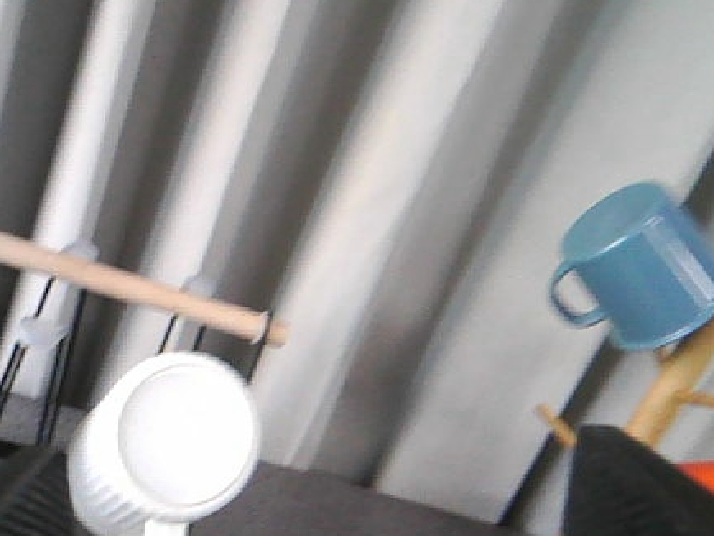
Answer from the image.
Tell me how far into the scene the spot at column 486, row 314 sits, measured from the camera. approx. 61.9 cm
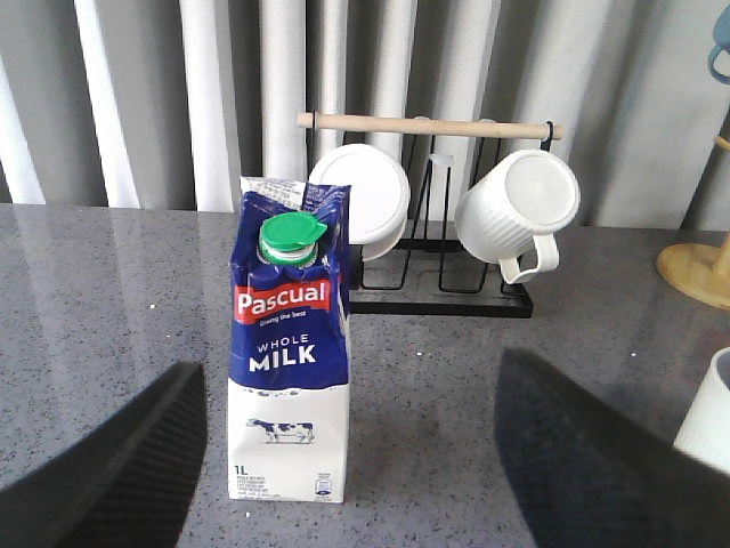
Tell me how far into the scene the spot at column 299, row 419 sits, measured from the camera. approx. 32.2 cm
